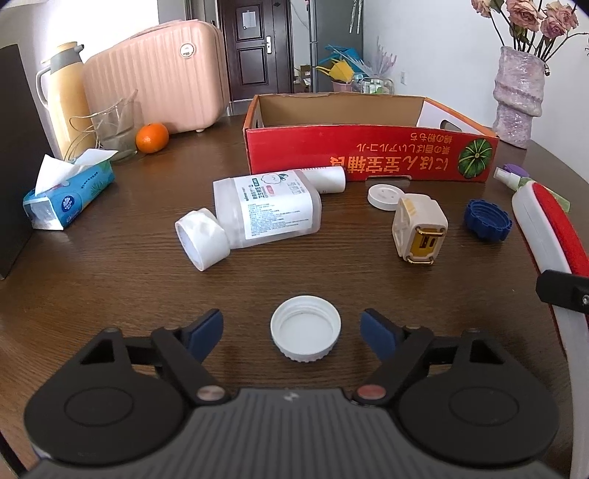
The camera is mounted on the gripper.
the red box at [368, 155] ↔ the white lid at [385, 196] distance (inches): 2
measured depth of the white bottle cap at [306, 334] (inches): 6
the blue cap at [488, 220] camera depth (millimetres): 227
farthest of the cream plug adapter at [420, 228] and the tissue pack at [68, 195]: tissue pack
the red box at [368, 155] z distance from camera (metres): 0.29
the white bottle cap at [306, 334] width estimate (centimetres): 4
